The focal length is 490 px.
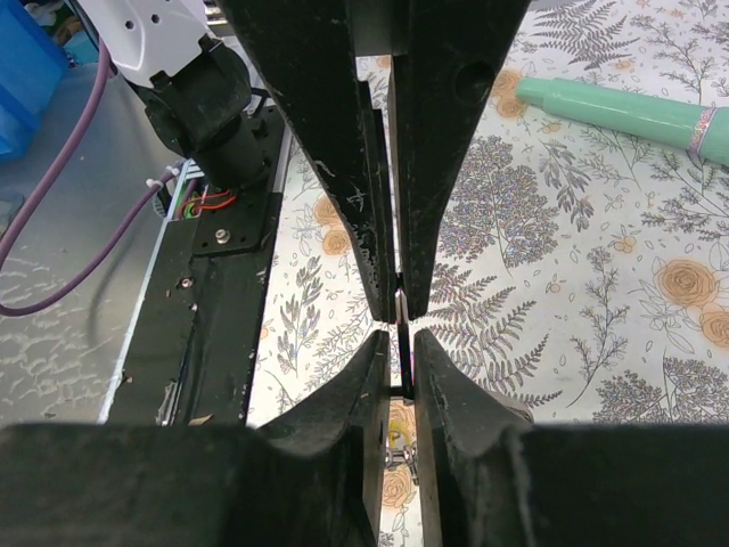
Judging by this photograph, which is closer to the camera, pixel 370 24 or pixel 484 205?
pixel 370 24

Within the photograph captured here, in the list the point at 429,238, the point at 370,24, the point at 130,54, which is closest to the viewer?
the point at 370,24

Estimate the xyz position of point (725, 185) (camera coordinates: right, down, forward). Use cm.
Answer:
(28.9, -7.1, 37.1)

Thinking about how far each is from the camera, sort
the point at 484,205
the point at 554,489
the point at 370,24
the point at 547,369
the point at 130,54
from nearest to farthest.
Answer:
the point at 554,489
the point at 370,24
the point at 547,369
the point at 130,54
the point at 484,205

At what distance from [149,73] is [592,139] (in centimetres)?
37.1

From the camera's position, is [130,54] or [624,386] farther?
[130,54]

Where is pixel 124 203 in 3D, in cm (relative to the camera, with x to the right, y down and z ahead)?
(-26.1, -7.7, 56.0)

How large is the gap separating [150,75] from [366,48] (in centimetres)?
34.6

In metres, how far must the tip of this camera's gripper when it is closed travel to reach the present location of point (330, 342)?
0.254

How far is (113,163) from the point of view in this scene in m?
0.607

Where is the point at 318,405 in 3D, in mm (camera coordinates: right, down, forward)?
(-8, 24, 89)

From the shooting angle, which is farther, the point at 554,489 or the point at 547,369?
the point at 547,369

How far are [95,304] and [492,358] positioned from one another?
0.377m

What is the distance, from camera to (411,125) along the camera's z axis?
0.100 meters

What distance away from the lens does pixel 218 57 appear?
1.328ft

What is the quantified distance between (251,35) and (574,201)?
0.377 metres

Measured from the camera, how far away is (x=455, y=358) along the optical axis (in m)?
0.360

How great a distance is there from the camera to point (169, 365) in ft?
1.390

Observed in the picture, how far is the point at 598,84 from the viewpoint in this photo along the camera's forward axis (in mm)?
467

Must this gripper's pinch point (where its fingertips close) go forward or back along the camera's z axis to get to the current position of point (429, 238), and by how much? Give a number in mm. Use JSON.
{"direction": "back", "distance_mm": 24}

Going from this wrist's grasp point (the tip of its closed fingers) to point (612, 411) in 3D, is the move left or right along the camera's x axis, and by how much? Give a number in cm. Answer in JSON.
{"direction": "right", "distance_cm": 15.2}

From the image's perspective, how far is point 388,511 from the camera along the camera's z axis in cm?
31.8

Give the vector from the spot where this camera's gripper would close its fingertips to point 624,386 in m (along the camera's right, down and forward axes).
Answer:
(0.163, 0.056, 0.167)

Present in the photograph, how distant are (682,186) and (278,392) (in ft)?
1.198

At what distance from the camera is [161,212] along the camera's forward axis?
535 millimetres

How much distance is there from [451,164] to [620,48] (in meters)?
0.495

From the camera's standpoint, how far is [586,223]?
0.389 metres
